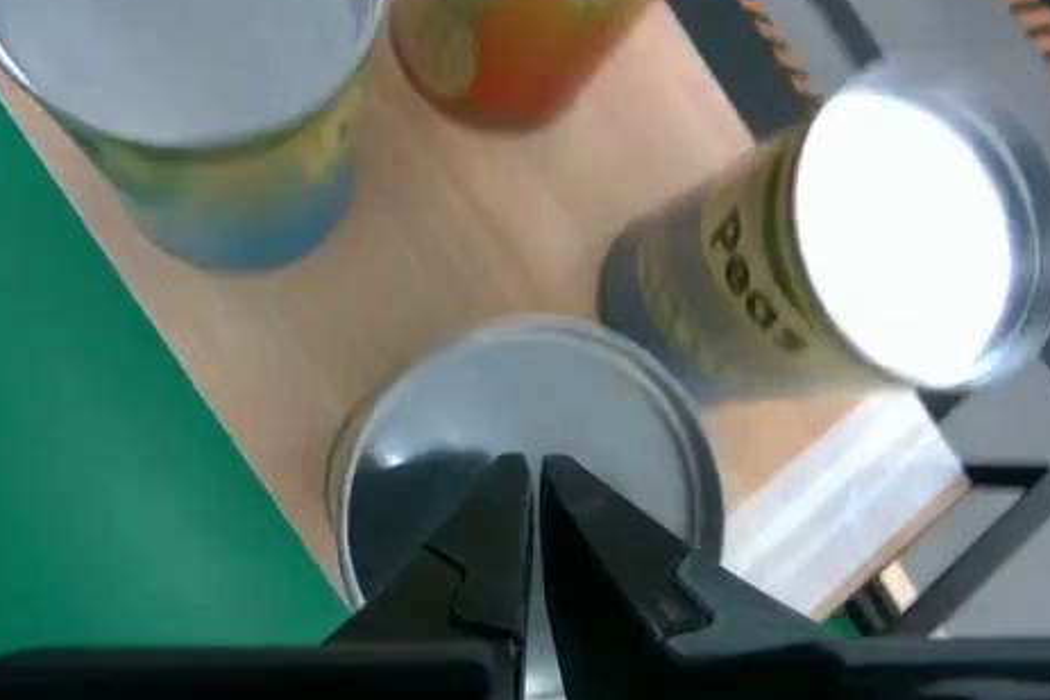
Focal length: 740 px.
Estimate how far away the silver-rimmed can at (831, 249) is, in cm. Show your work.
True size: about 5.8 cm
Endpoints: (763, 144), (920, 386)
Size in the image = sqrt((920 - 763)^2 + (386 - 144)^2) = 288 px
Depth = focal length * true size / size in the image = 740 * 5.8 / 288 = 14.9 cm
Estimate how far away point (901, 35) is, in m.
1.313
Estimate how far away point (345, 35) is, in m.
0.129
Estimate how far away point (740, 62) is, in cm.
122.5
